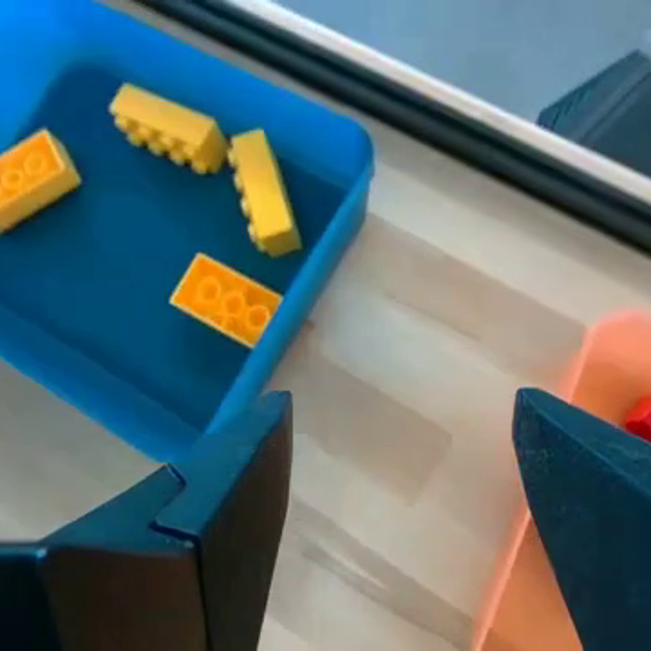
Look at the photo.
Operator: In this wrist-cam shot, is the blue tray near (53, 290) on the left or the right side of the fingers?
Robot: left
Operator: Which side would I find the orange tray near (644, 355) on relative to my fingers, left or right?
Robot: right
Operator: What left-right shift would put the TCP in line with the yellow studded plastic brick near (29, 178)? [cm]
Robot: left by 21.2 cm
Operator: Where does the yellow studded plastic brick near (29, 178) lie vertically with respect to the gripper's line of approach, according to the wrist camera? [cm]
Robot: up by 1.4 cm
